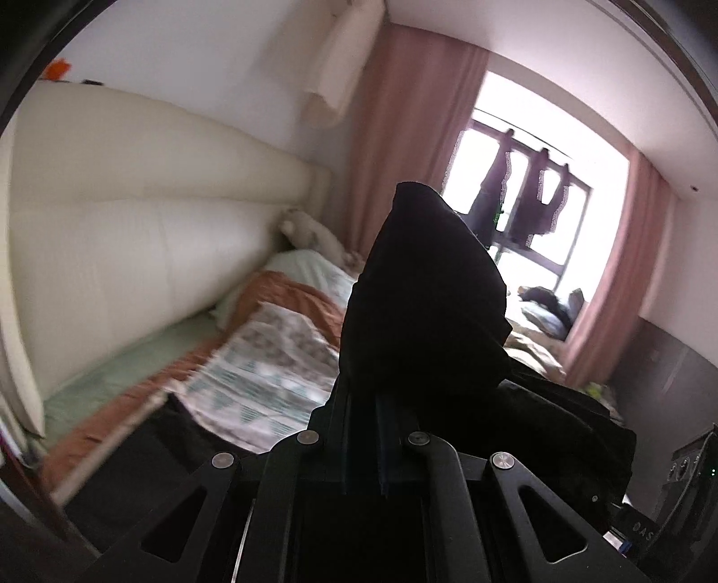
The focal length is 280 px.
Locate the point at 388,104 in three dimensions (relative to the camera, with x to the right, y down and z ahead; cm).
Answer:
(17.2, -125.4, 131.4)

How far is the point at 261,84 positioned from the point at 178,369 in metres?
1.099

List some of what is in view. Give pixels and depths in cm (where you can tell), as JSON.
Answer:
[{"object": "patterned quilt", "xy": [269, 368], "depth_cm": 76.6}, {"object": "bright window", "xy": [551, 184]}]

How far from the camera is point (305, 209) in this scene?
5.030ft

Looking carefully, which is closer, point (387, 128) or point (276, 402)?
point (276, 402)

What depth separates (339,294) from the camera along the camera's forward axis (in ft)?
3.508

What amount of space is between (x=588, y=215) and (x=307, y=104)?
2.812m

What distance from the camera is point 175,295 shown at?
0.668 m

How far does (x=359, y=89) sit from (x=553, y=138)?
5.489 feet

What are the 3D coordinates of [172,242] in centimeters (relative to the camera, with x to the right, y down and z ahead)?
(-51.4, -18.9, 61.1)

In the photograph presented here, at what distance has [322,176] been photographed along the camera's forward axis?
4.993 ft

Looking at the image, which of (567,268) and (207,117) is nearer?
(207,117)

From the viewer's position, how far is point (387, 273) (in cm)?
11.9

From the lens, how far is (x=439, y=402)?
114mm

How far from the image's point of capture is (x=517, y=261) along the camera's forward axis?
2.410m

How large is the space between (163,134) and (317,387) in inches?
33.07

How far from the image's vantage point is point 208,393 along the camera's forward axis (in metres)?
0.586

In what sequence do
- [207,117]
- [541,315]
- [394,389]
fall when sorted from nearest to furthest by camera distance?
[394,389]
[207,117]
[541,315]
